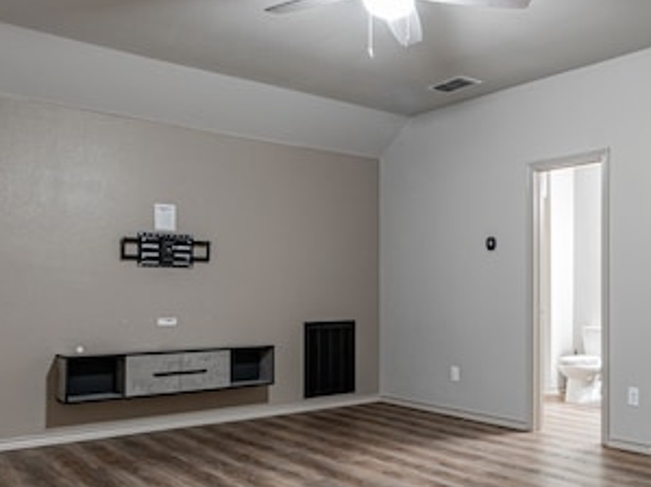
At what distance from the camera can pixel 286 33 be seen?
4.60 m

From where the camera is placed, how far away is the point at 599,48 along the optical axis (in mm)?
4553

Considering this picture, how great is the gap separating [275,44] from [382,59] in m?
0.76

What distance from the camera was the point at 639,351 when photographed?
4.40 m

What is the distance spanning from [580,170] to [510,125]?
228 cm

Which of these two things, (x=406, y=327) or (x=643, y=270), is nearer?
(x=643, y=270)

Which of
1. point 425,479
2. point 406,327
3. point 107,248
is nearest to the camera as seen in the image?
point 425,479

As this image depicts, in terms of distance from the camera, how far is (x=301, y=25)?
4440mm

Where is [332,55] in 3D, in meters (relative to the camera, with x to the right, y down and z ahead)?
(0.07, -1.31, 4.97)

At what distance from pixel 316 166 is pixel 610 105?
2.86 meters

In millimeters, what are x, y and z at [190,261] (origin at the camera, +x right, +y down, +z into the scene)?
(-1073, 167, 5871)

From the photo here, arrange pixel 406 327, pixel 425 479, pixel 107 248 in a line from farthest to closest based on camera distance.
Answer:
pixel 406 327 > pixel 107 248 > pixel 425 479

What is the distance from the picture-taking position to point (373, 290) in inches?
274

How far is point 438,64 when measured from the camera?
5.01 m

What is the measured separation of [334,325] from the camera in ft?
21.7

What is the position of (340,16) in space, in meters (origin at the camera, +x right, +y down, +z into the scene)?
(0.12, -1.36, 4.28)

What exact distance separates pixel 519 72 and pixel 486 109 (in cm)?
66

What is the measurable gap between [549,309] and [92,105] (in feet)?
15.2

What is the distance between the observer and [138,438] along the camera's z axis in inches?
213

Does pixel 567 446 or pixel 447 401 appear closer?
pixel 567 446

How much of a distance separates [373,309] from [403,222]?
37.4 inches

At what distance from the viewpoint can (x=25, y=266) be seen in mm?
5275

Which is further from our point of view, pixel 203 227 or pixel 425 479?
pixel 203 227
